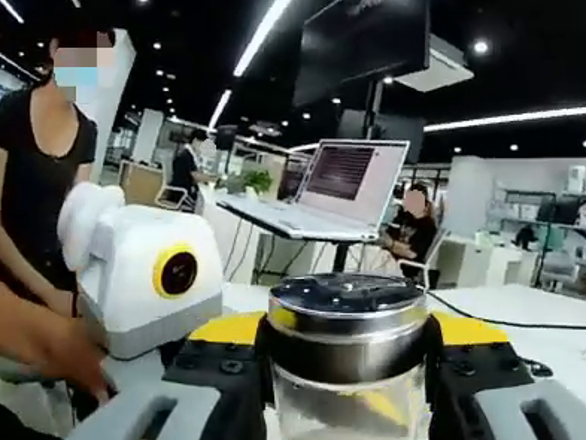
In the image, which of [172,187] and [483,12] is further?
[172,187]

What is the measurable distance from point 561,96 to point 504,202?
2.272 meters

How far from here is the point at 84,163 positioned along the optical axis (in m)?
0.756

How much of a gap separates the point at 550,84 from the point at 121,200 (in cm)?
430.7

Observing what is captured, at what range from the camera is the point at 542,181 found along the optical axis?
4.014m

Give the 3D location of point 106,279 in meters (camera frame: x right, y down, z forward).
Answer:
(-0.084, 0.029, 0.122)

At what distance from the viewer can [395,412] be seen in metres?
0.087

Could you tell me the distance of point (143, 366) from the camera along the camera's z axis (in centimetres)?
12.9

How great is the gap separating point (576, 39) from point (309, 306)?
141.35 inches

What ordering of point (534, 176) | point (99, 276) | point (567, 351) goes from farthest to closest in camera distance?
point (534, 176), point (567, 351), point (99, 276)

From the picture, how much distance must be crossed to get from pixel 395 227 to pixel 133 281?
2605mm

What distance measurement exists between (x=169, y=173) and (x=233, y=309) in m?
3.433

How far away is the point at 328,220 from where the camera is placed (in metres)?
0.806

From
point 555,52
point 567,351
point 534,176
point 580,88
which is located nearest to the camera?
point 567,351

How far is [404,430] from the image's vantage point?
0.290 feet

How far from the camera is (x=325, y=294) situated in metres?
0.100

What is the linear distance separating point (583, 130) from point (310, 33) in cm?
492.0

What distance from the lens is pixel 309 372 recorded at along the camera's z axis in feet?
0.288

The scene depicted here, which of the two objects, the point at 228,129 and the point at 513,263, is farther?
the point at 228,129

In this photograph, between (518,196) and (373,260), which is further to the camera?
(518,196)

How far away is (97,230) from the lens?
13.0cm

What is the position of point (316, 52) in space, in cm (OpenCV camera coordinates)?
(6.3, -53.7, 91.6)

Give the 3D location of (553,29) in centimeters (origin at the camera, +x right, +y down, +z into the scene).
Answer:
(241.8, -175.3, 178.4)
